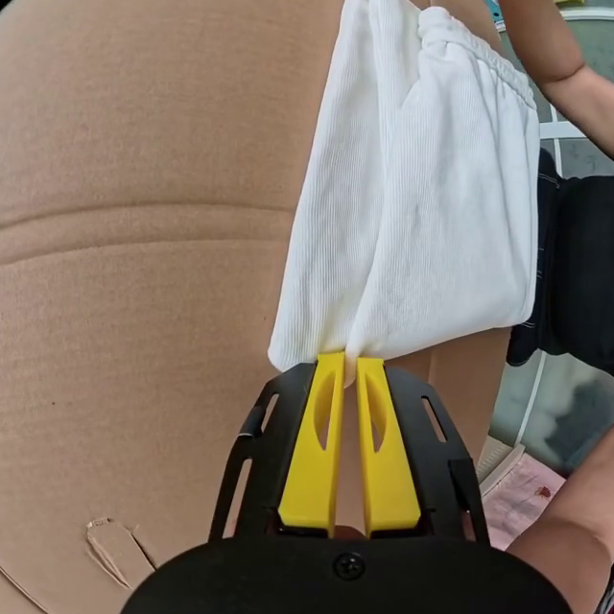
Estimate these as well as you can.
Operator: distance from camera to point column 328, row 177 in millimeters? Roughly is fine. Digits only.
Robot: 206
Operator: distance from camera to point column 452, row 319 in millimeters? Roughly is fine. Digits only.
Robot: 267
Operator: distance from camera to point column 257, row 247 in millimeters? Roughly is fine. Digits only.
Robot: 209
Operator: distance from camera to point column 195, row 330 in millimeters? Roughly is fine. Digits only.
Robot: 195
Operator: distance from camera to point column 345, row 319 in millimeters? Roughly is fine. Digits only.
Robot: 225
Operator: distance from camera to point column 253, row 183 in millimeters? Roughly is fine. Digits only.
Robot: 200
